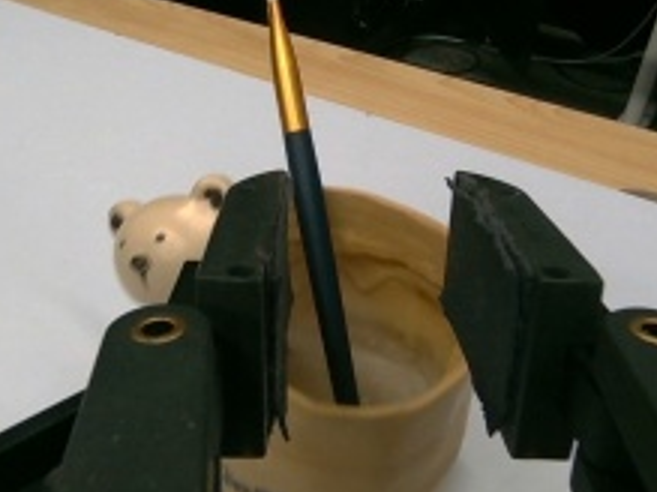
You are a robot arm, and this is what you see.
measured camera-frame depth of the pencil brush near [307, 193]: 13.1 centimetres
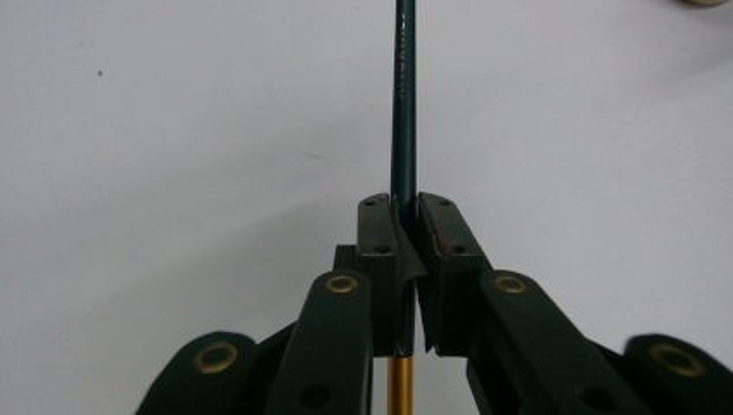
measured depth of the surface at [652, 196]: 17.5 centimetres
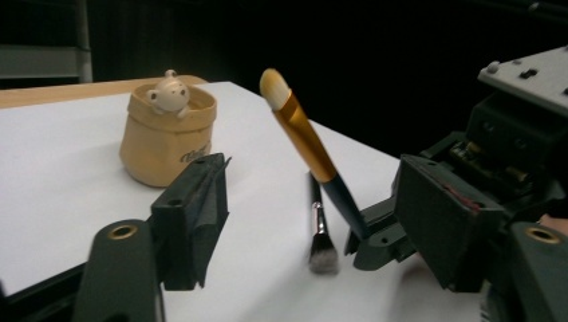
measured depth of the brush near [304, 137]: 8.0 centimetres
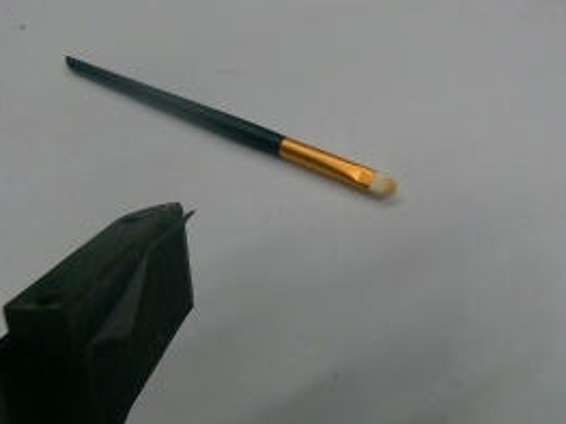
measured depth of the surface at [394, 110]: 18.2 centimetres
